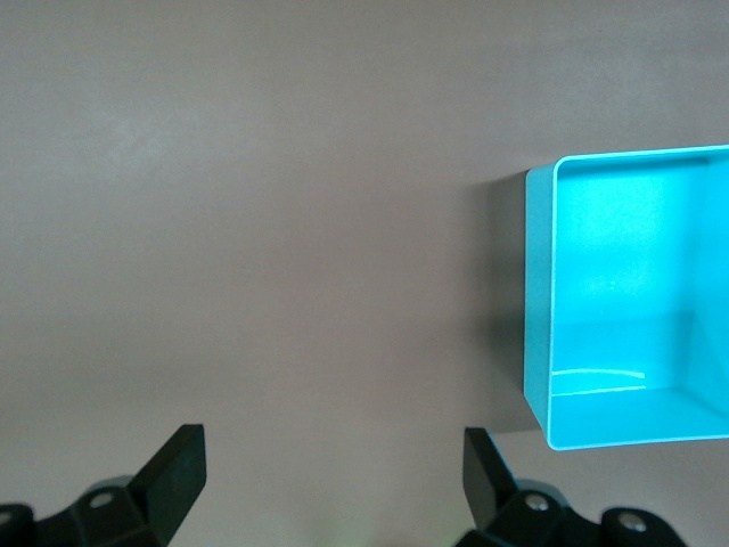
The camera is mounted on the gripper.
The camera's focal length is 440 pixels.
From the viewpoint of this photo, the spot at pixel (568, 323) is 56.6 cm away.
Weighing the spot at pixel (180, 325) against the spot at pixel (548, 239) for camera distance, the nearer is the spot at pixel (548, 239).
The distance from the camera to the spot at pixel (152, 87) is 49.4 cm.
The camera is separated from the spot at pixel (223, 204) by 52.4 cm.
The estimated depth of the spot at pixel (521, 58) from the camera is 49.6 cm.
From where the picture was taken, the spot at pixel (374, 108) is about 50.4 cm away.
